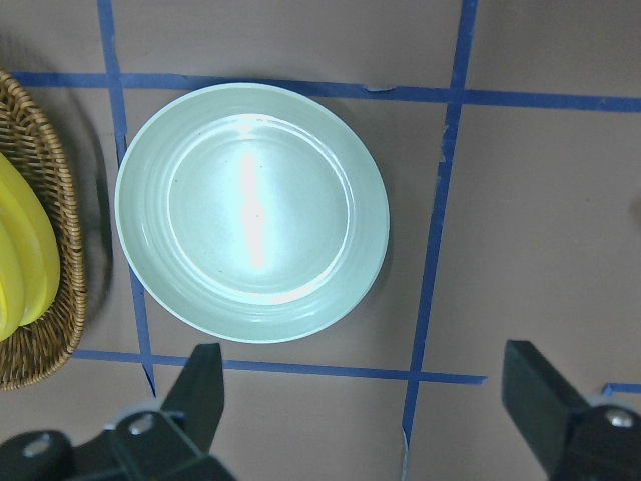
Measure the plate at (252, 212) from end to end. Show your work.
Physical span ≈ 19.5 cm
Edges: (120, 169), (382, 256)
Span in pixels = √((382 − 120)² + (256 − 169)²) = 276 px
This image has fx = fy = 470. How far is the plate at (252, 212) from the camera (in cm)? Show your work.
Depth = focal length × physical span / span in pixels = 470 × 19.5 / 276 = 33.2 cm
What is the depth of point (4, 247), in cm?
30.2
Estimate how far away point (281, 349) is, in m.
0.41
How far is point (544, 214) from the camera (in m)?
0.35
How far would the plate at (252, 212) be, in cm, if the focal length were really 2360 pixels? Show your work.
Depth = focal length × physical span / span in pixels = 2360 × 19.5 / 276 = 166.7 cm
